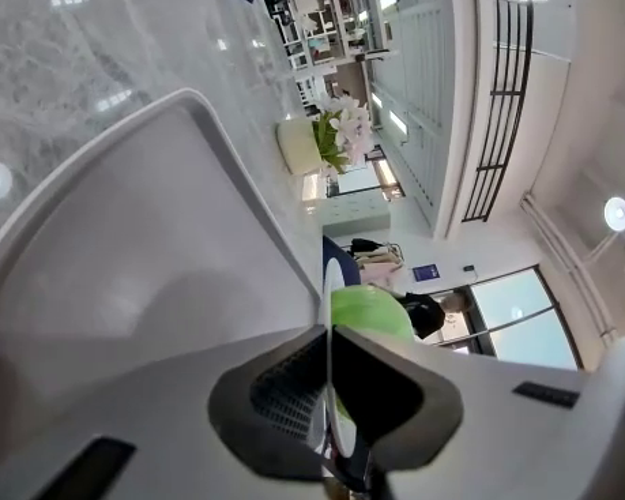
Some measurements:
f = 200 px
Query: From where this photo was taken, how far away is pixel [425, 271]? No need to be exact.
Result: Looks like 331 cm.
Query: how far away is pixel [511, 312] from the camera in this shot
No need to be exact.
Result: It's about 253 cm away.
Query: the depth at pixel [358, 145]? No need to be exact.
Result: Looks like 36 cm.
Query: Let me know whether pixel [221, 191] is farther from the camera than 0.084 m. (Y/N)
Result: Y
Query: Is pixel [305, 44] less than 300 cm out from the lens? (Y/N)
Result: Y
